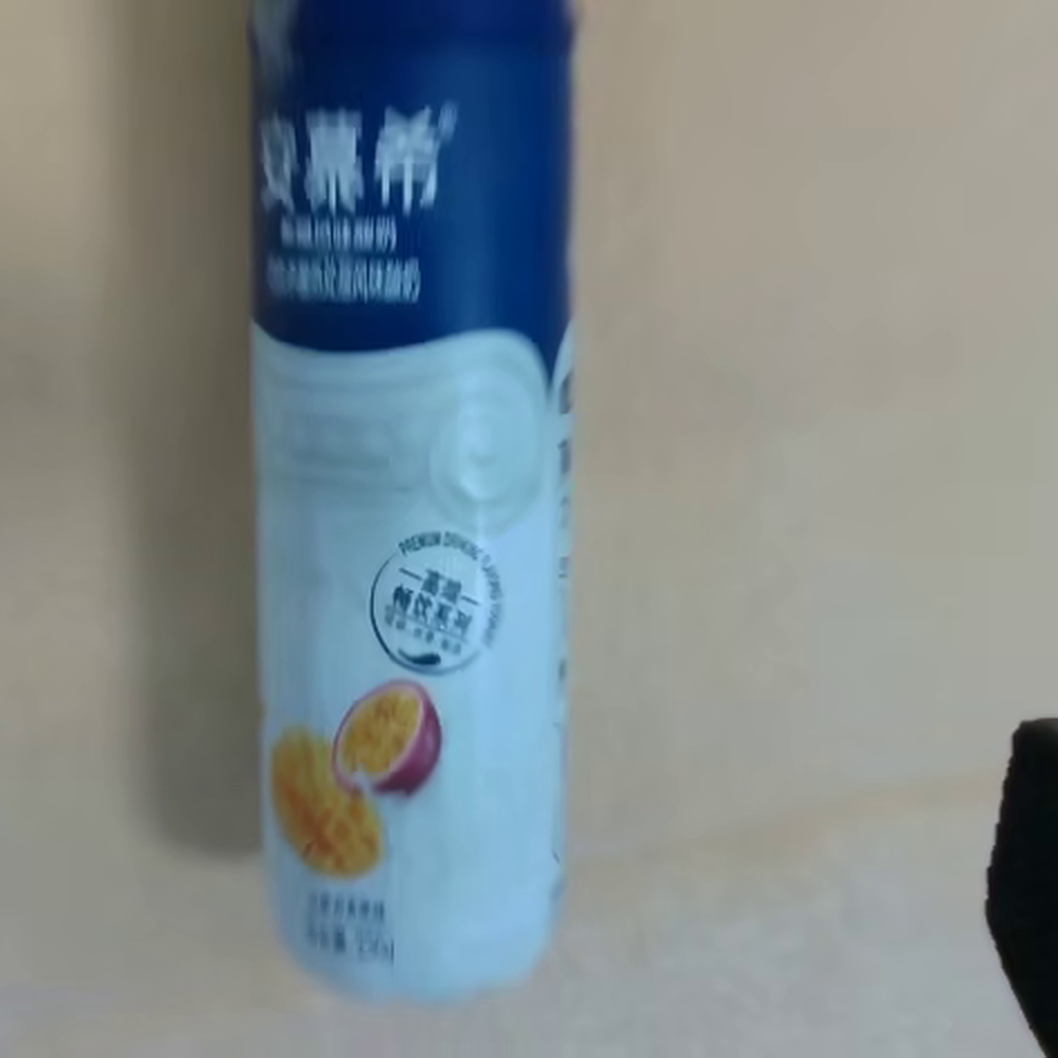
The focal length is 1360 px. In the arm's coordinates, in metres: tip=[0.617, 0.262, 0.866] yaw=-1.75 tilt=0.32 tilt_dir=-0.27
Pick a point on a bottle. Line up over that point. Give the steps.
Bottle: at (412, 343)
Spot straight below the gripper: (406, 673)
Gap right in the image: about 0.002 m
Gap up in the image: about 0.046 m
Image right, in the arm's axes = (cos(yaw), sin(yaw)) = (cos(-1.75), sin(-1.75)) = (-0.178, -0.984)
Image up, in the arm's axes = (-sin(yaw), cos(yaw)) = (0.984, -0.178)
Move = gap right * image right + gap up * image up = 0.002 * (-0.178, -0.984) + 0.046 * (0.984, -0.178) = (0.045, -0.010) m
Target = tip + move = (0.617, 0.262) + (0.045, -0.010) = (0.662, 0.252) m
Length of the move = sqrt(0.045^2 + (-0.010)^2) = 0.046 m
Already lined up (within 0.02 m)? 0.046 >= 0.02, so no
